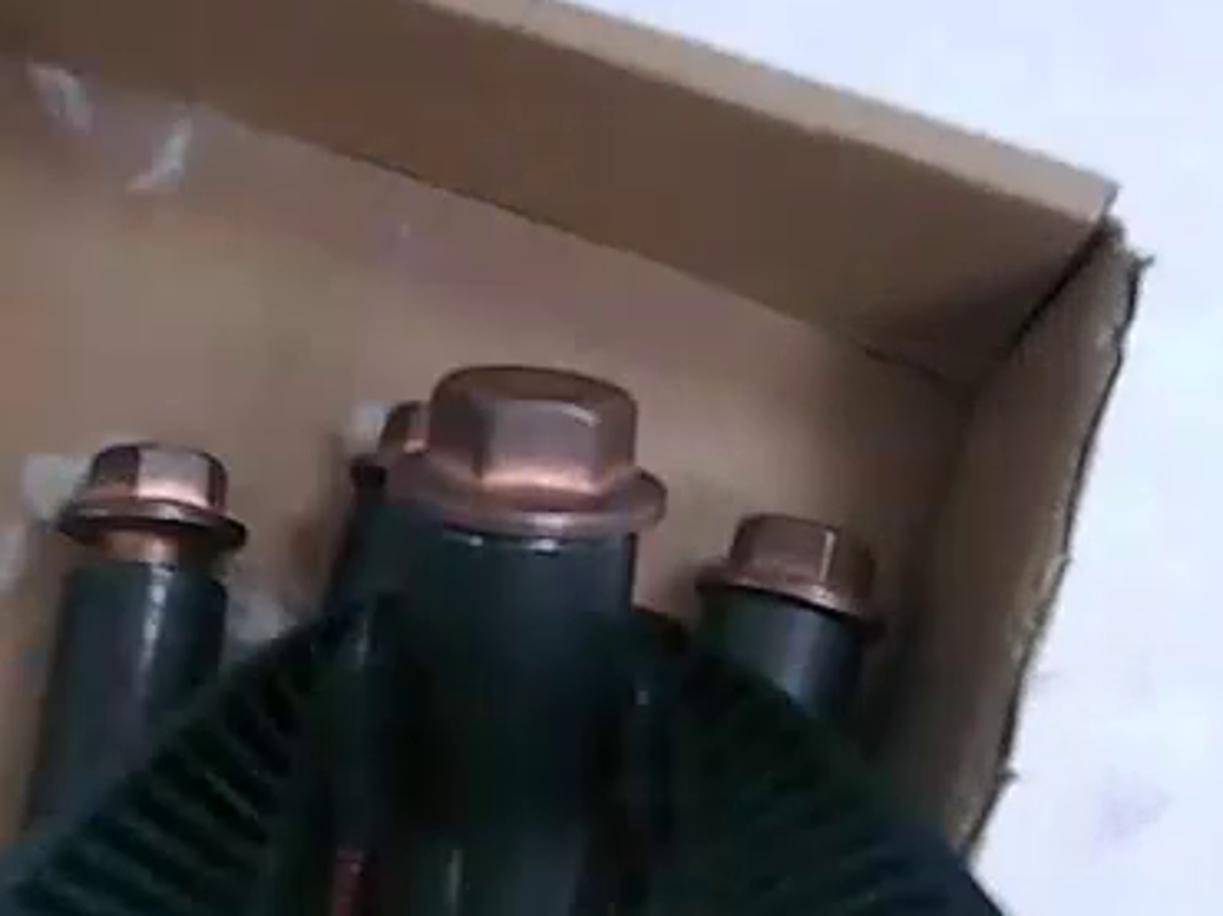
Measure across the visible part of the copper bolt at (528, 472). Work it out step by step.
Actual size ≈ 1.4 cm
Endpoints: (528, 368), (528, 534)
Size in pixels = 534 − 368 = 166 px
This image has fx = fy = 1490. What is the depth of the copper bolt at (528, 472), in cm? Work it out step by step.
Distance from the camera = focal length × actual size / size in pixels = 1490 × 1.4 / 166 = 12.6 cm
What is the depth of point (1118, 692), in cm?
17.2
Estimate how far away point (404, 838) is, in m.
0.128
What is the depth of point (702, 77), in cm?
15.9
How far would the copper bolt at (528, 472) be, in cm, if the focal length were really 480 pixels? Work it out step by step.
Distance from the camera = focal length × actual size / size in pixels = 480 × 1.4 / 166 = 4.0 cm
